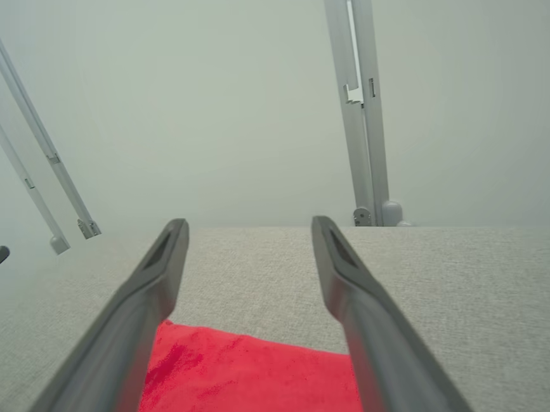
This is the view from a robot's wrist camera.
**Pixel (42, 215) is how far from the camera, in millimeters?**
Roughly 1033 mm.

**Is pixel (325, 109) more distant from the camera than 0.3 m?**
Yep

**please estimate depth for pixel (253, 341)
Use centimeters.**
Roughly 23.2 cm.

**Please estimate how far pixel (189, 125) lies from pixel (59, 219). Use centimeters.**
73.4 cm

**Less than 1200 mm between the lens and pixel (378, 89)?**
Yep

